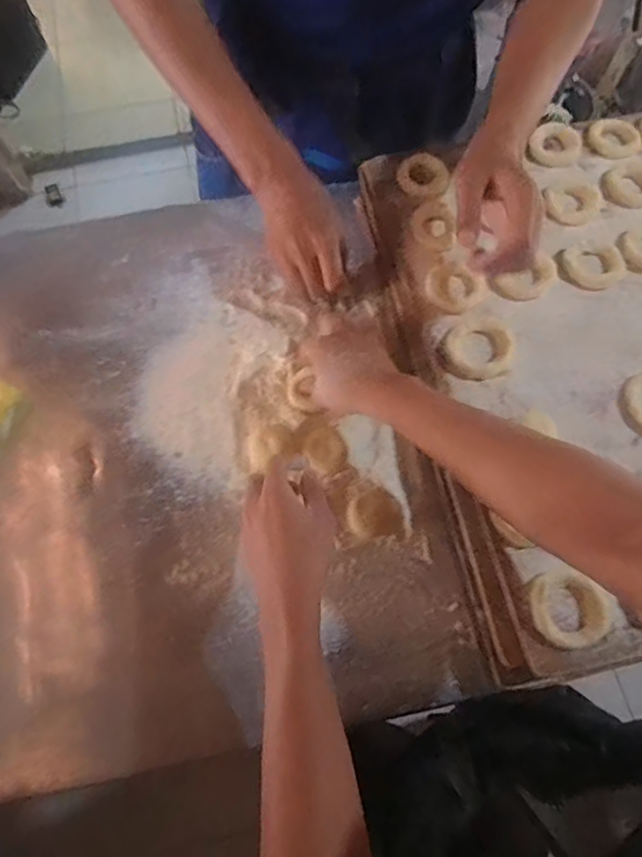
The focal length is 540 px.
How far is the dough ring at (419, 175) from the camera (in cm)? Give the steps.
Endpoints: (395, 175), (450, 175)
Real span: about 6.7 cm
Span in pixels = 450 - 395 = 55 px
Distance = focal length * real span / span in pixels = 540 * 6.7 / 55 = 65.8 cm
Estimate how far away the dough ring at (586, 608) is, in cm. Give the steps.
Endpoints: (529, 609), (611, 609)
Real span: about 7.0 cm
Span in pixels = 611 - 529 = 82 px
Distance = focal length * real span / span in pixels = 540 * 7.0 / 82 = 46.1 cm
